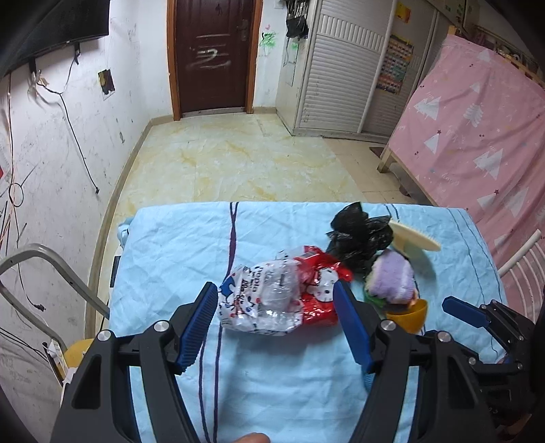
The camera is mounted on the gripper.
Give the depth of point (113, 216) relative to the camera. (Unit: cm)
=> 109.1 centimetres.
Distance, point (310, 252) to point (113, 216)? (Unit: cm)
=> 143.5 centimetres.
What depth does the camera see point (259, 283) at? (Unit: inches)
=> 5.8 inches.
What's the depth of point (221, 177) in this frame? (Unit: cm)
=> 139.1 centimetres.
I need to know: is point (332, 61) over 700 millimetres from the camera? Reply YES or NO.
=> YES.
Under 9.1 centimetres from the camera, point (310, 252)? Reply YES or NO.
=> NO.
